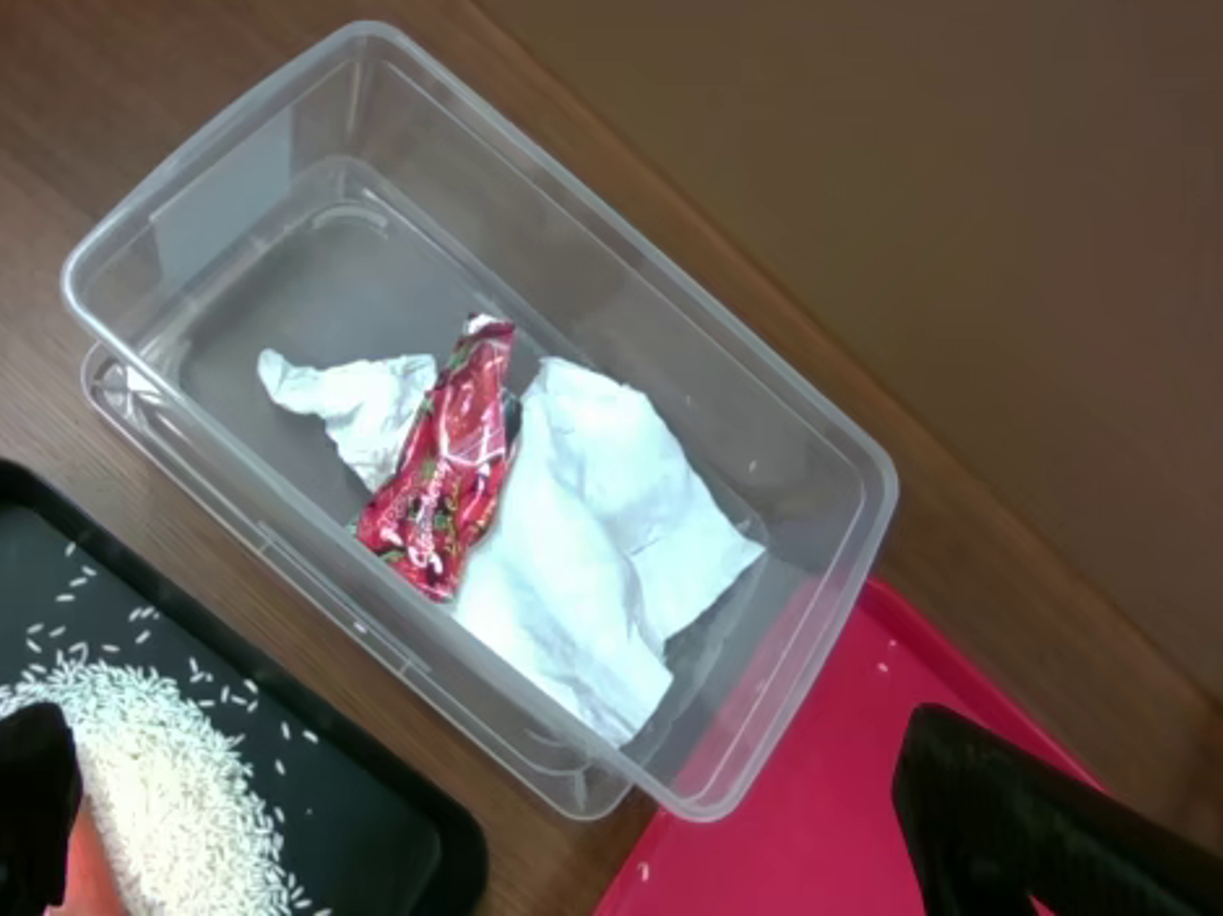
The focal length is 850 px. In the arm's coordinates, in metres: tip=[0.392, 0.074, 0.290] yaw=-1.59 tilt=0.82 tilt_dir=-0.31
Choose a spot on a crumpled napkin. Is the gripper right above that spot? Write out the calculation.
Crumpled napkin: pixel (612, 537)
Going straight down, the gripper lands at: (284, 733)
Offset right in the picture ≈ 0.146 m
Offset up in the picture ≈ 0.092 m
Picture right, in the arm's axes = (cos(yaw), sin(yaw)) = (cos(-1.59), sin(-1.59)) = (-0.019, -1.000)
Picture up, in the arm's axes = (-sin(yaw), cos(yaw)) = (1.000, -0.019)
Move = offset right × picture right + offset up × picture up = 0.146 × (-0.019, -1.000) + 0.092 × (1.000, -0.019) = (0.089, -0.148) m
New position = tip + move = (0.392, 0.074) + (0.089, -0.148) = (0.481, -0.074) m
Length of the move = √(0.089² + (-0.148)²) = 0.173 m
Lined up (within 0.02 m)? 0.173 ≥ 0.02, so no
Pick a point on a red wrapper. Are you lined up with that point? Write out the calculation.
Red wrapper: pixel (456, 461)
Going straight down, the gripper lands at: (284, 733)
Offset right in the picture ≈ 0.063 m
Offset up in the picture ≈ 0.116 m
Picture right, in the arm's axes = (cos(yaw), sin(yaw)) = (cos(-1.59), sin(-1.59)) = (-0.019, -1.000)
Picture up, in the arm's axes = (-sin(yaw), cos(yaw)) = (1.000, -0.019)
Move = offset right × picture right + offset up × picture up = 0.063 × (-0.019, -1.000) + 0.116 × (1.000, -0.019) = (0.115, -0.065) m
New position = tip + move = (0.392, 0.074) + (0.115, -0.065) = (0.507, 0.009) m
Length of the move = √(0.115² + (-0.065)²) = 0.132 m
Lined up (within 0.02 m)? 0.132 ≥ 0.02, so no
